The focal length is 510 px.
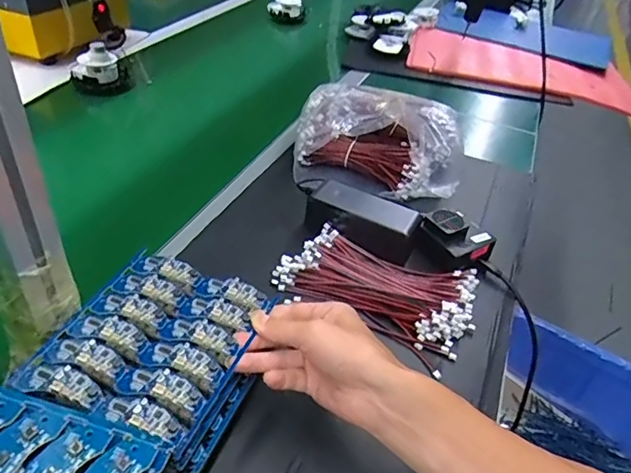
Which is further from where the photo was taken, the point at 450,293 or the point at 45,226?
the point at 450,293

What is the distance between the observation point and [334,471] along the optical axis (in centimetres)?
42.0

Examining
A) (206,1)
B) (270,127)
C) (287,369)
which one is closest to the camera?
(287,369)

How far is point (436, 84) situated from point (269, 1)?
507 millimetres

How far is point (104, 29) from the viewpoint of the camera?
1.051m

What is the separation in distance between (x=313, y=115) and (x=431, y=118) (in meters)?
0.169

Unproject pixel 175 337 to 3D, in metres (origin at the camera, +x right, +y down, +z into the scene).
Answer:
(-0.110, 0.079, 0.400)

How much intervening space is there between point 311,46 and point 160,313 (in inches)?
44.33

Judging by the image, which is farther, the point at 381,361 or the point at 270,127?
the point at 270,127

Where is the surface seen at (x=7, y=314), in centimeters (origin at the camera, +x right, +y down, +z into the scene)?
(-22.8, 5.8, 37.9)

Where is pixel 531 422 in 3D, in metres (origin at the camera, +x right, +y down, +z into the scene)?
(0.518, 0.447, 1.227)

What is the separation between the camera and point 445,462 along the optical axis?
0.350 m

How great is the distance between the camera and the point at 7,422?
10.80 inches

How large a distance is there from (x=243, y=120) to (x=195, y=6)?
0.478 m

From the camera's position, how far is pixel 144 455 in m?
0.271

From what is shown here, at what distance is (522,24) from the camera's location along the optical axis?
139.4cm

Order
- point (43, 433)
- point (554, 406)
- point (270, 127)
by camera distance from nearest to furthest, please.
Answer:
point (43, 433) → point (554, 406) → point (270, 127)

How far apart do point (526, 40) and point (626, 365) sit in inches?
34.52

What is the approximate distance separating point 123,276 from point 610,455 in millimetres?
1244

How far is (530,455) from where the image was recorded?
35.6cm

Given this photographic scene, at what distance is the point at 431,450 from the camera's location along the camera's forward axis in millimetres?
352

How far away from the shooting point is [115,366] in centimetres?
37.8

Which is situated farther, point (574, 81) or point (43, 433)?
point (574, 81)
